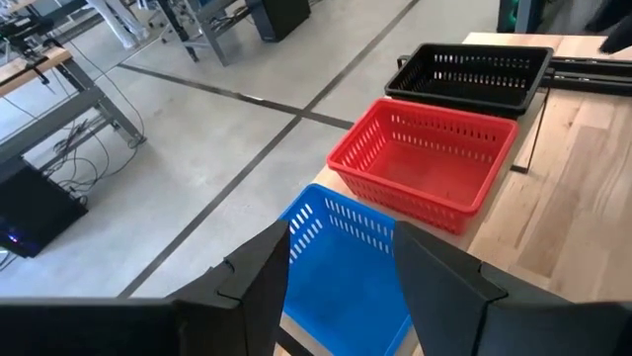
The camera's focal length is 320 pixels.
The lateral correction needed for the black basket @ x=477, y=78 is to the right.
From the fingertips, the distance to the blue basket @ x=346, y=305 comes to 21.0 centimetres.
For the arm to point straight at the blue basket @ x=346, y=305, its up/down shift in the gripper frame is 15.4 centimetres down.
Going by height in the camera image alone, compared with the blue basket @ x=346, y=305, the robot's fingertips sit higher.
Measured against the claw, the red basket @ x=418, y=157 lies right.
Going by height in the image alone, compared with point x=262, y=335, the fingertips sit higher.
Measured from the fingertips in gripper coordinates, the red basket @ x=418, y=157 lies 10.8 centimetres right, 4.9 centimetres down and 27.2 centimetres forward.
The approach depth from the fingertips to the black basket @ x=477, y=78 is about 35.6 centimetres.
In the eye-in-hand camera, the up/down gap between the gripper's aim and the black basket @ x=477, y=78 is 3.8 centimetres up.
